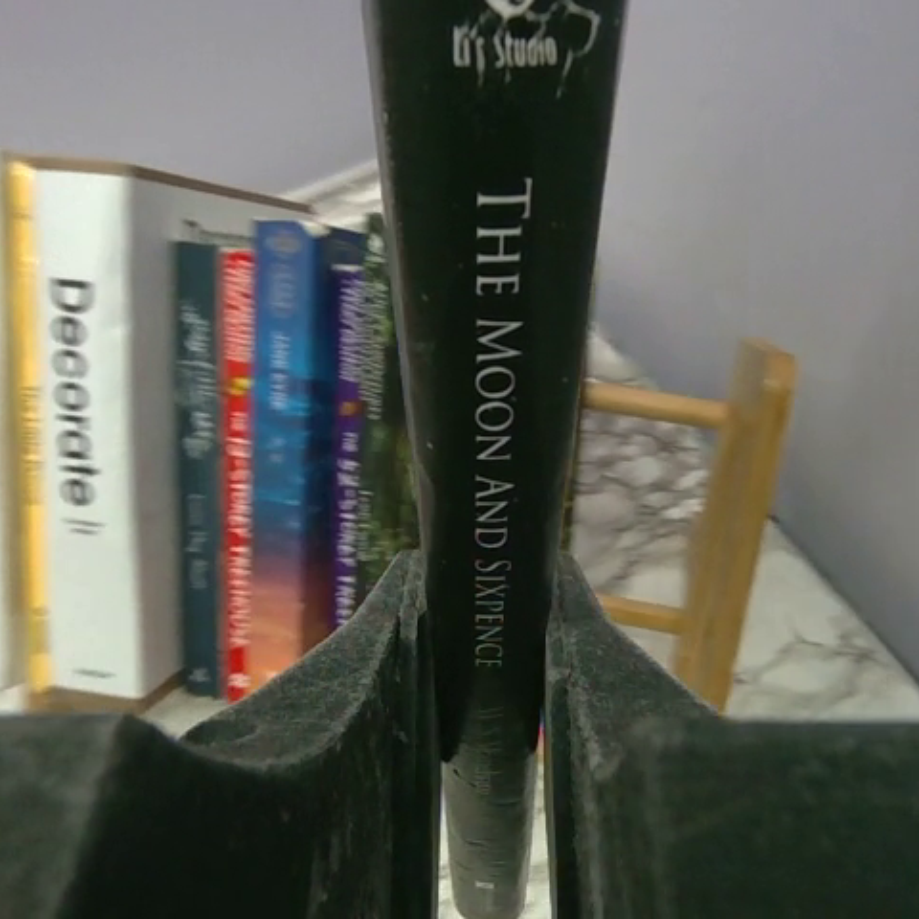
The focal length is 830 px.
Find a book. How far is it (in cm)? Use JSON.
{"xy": [115, 209], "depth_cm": 29.7}
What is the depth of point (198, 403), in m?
0.336
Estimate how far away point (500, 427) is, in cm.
8.4
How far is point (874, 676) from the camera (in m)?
0.488
